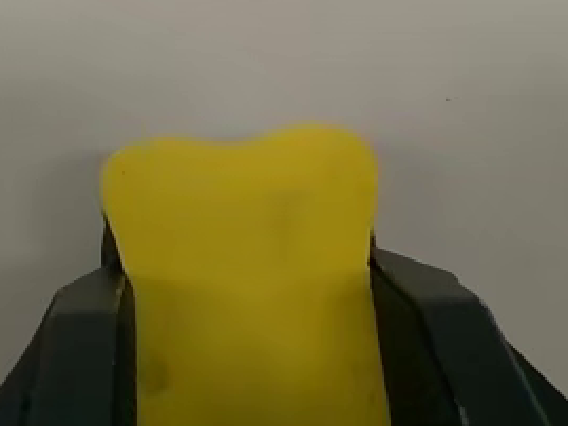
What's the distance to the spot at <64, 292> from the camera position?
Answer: ~8 cm
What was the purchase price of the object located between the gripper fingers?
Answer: The photo cannot show that.
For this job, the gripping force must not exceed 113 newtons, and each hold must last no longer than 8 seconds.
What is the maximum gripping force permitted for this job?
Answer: The maximum permitted gripping force is 113 newtons.
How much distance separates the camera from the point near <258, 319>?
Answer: ~9 cm
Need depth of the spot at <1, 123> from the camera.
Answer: ~11 cm
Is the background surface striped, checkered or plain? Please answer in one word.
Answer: Plain
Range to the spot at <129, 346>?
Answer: ~8 cm
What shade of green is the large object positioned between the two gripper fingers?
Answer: The object between the gripper fingers is yellow, not green.
